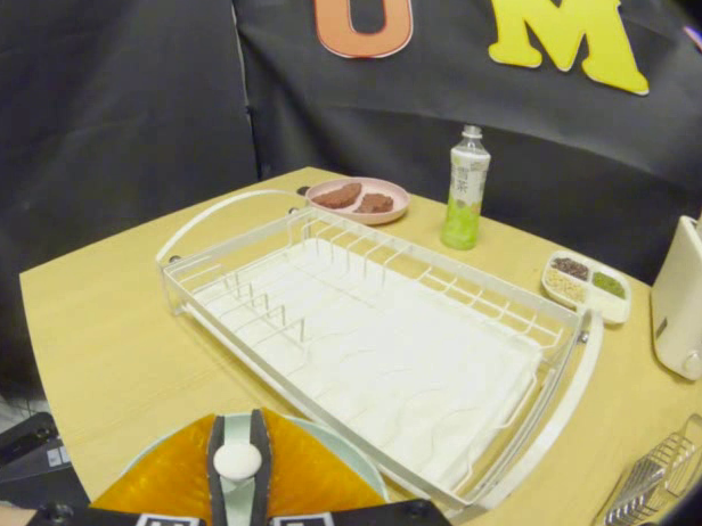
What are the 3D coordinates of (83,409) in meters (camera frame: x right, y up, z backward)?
(-0.237, -0.162, -0.249)

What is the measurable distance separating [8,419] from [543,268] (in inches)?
63.68

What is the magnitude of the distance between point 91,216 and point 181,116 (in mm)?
406

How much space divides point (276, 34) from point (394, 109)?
1.450 ft

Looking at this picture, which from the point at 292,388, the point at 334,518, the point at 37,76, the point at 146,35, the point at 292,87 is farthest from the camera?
the point at 292,87

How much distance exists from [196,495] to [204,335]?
328mm

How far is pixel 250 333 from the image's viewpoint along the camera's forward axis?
14.46 inches

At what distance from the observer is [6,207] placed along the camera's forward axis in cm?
61.6

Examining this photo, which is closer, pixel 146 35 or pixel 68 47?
pixel 68 47

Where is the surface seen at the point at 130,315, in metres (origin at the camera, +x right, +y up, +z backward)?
(-0.266, -0.076, -0.387)

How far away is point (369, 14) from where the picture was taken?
2.241ft

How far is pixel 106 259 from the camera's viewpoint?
521 millimetres

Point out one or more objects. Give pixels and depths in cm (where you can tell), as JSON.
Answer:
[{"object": "green bottle", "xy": [465, 190], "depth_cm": 53.3}, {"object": "small wire basket", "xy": [658, 477]}, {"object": "white wire dish rack", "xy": [390, 331]}, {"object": "white toaster", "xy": [693, 297]}, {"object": "small divided tray", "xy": [586, 286]}, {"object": "wooden table", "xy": [105, 343], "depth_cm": 33.7}]

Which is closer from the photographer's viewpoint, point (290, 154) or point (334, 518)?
point (334, 518)

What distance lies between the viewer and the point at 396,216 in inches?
26.14

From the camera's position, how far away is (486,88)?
2.121ft

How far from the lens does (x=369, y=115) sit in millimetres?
841

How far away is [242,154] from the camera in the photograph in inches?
40.55
